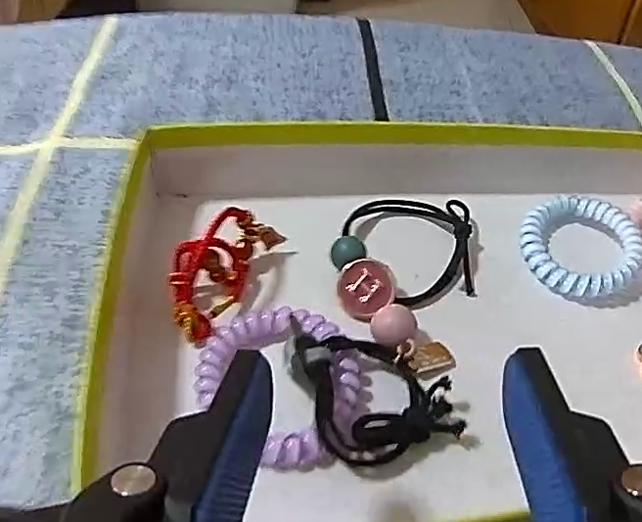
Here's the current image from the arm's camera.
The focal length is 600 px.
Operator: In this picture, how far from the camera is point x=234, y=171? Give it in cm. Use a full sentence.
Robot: The camera is separated from point x=234, y=171 by 23.3 centimetres.
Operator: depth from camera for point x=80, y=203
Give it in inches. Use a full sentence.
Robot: The distance between the lens and point x=80, y=203 is 9.2 inches.
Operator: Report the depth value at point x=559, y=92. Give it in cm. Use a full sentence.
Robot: From where the picture was taken, point x=559, y=92 is about 30.9 centimetres away.
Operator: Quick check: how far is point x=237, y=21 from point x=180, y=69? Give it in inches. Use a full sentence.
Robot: The direct distance between point x=237, y=21 and point x=180, y=69 works out to 2.4 inches.
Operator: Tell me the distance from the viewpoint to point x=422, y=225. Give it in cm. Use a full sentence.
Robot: The depth of point x=422, y=225 is 23.5 centimetres.
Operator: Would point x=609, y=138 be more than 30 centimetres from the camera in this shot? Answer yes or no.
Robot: No.
